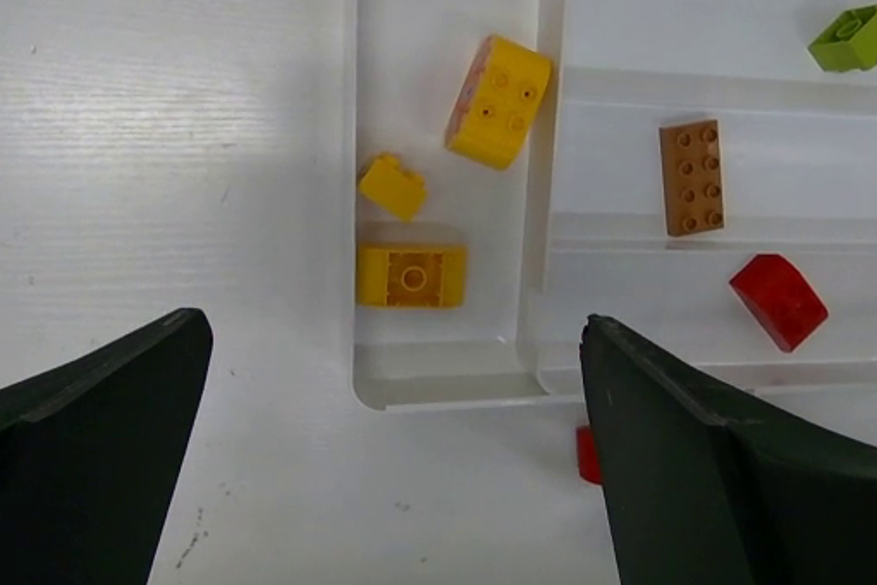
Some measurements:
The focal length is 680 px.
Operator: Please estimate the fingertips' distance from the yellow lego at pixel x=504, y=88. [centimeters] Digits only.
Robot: 21.0
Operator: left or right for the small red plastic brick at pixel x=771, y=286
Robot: right
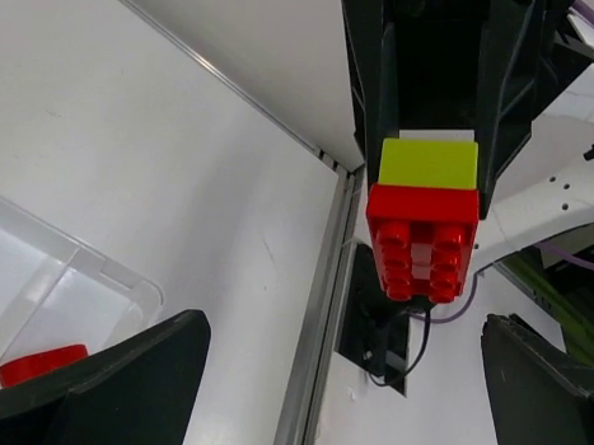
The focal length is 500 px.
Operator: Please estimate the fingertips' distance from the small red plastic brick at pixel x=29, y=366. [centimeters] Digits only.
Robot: 32.2
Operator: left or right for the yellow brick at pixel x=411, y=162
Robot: right
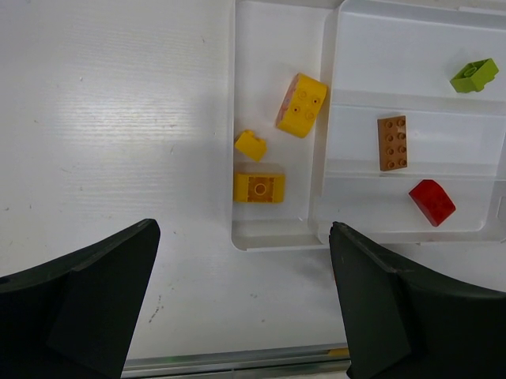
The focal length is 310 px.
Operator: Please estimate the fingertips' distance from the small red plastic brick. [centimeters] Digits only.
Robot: 33.0
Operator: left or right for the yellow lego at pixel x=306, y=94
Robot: right
